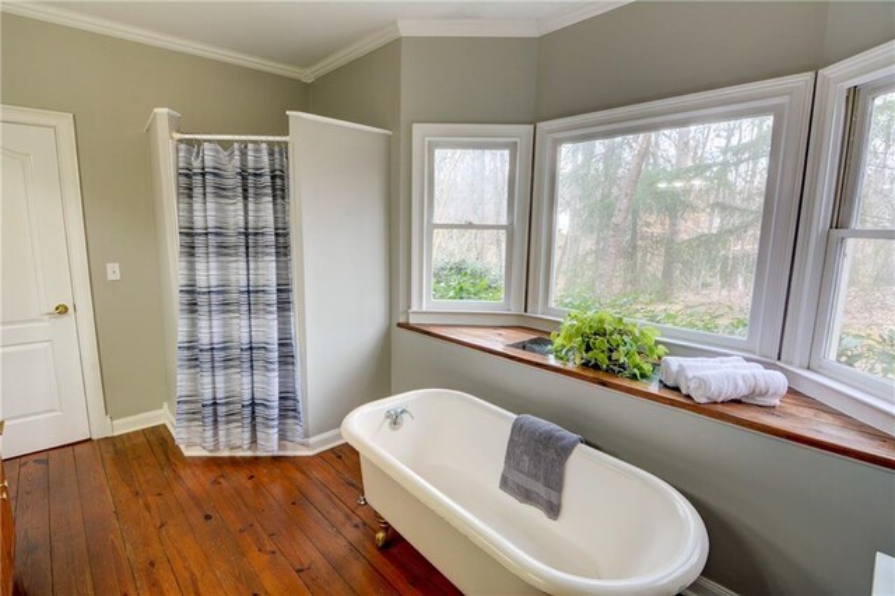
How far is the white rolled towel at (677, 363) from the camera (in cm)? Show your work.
Endpoints: (660, 362), (749, 362)
Actual span ≈ 35.4 cm
Apparent span = 749 − 660 = 89 px
Focal length ≈ 430 px
Distance = focal length × actual span / apparent span = 430 × 35.4 / 89 = 171.0 cm
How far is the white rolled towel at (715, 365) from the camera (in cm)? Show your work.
Endpoints: (681, 391), (760, 364)
Actual span ≈ 32.4 cm
Apparent span = √((760 − 681)² + (391 − 364)²) = 83 px
Distance = focal length × actual span / apparent span = 430 × 32.4 / 83 = 167.9 cm
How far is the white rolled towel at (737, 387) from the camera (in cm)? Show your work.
Endpoints: (687, 384), (788, 388)
Actual span ≈ 37.0 cm
Apparent span = √((788 − 687)² + (388 − 384)²) = 101 px
Distance = focal length × actual span / apparent span = 430 × 37.0 / 101 = 157.5 cm
